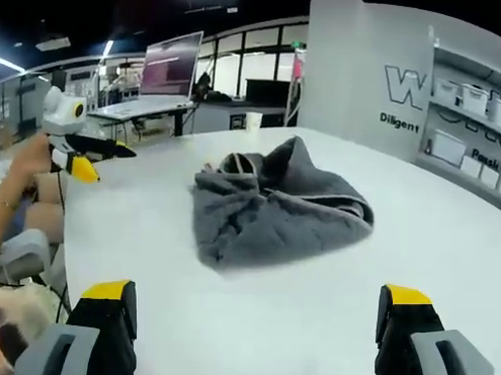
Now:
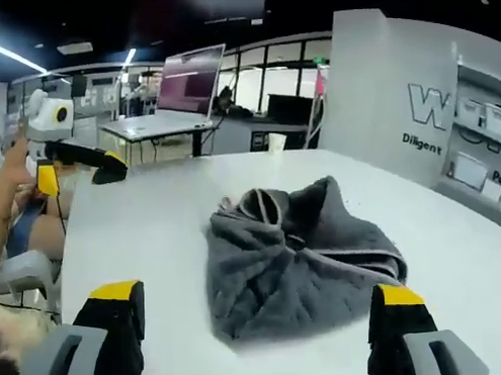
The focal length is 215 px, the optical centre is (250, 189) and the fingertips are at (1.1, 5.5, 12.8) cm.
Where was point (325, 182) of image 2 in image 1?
[293, 142]
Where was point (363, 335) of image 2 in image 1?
[335, 264]
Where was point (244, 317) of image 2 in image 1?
[226, 241]
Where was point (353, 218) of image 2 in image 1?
[319, 171]
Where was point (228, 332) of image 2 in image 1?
[213, 254]
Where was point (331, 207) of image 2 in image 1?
[299, 162]
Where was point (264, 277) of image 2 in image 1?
[242, 215]
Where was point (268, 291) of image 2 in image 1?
[246, 223]
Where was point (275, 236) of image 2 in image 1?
[250, 182]
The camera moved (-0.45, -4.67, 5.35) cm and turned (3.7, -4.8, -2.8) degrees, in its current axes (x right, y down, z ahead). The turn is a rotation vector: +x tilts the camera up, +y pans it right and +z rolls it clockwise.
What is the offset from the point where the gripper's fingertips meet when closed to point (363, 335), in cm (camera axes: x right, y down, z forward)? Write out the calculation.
Match in image 1: (335, 264)
Lens distortion: too large to triangulate
Depth ≈ 17.0 cm
Right of the camera ≈ 12.5 cm
Down from the camera ≈ 16.1 cm
From the fingertips = (right, down, depth) - fingertips = (12.5, 16.1, 17.0) - (1.1, 5.5, 12.8) = (11.4, 10.6, 4.2) cm
Between the fingers? no
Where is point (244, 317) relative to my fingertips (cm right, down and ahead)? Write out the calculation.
Match in image 1: (226, 241)
Lens distortion: too large to triangulate
Depth ≈ 17.4 cm
Right of the camera ≈ -0.5 cm
Down from the camera ≈ 12.0 cm
From the fingertips = (right, down, depth) - fingertips = (-0.5, 12.0, 17.4) - (1.1, 5.5, 12.8) = (-1.6, 6.5, 4.6) cm
Between the fingers? no
